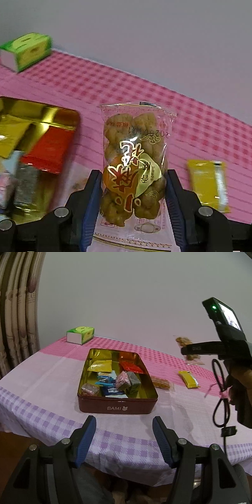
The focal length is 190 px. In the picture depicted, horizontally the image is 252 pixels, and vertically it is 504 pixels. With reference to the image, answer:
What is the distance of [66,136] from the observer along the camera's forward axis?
0.308 m

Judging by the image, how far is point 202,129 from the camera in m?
0.403

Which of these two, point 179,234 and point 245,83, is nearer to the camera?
point 179,234

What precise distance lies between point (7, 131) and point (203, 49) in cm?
43.4

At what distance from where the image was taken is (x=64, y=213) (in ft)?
0.242

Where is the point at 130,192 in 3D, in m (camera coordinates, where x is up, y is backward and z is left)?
(-0.036, -0.101, -0.002)

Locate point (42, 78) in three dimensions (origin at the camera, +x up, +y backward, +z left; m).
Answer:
(0.117, -0.446, 0.209)

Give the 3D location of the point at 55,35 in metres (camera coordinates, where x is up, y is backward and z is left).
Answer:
(0.282, -0.538, 0.224)

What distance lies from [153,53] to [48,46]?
30.7 centimetres

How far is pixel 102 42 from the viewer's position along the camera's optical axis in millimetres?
491

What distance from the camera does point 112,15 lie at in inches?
17.00

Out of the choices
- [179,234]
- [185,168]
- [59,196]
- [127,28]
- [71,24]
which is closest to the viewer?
[179,234]

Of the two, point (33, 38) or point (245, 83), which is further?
point (33, 38)

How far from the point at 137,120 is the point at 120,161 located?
30 mm

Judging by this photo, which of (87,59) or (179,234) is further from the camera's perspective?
(87,59)

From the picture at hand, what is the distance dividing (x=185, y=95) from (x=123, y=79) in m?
0.164

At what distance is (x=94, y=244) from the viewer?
217 millimetres

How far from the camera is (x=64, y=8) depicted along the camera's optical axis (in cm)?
46.7

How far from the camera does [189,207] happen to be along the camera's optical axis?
0.261 ft

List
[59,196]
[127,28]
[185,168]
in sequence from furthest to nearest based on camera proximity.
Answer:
[127,28]
[185,168]
[59,196]

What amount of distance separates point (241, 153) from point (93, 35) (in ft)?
1.563

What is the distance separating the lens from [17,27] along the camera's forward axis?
1.906 ft

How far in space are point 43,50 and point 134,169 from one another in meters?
0.523
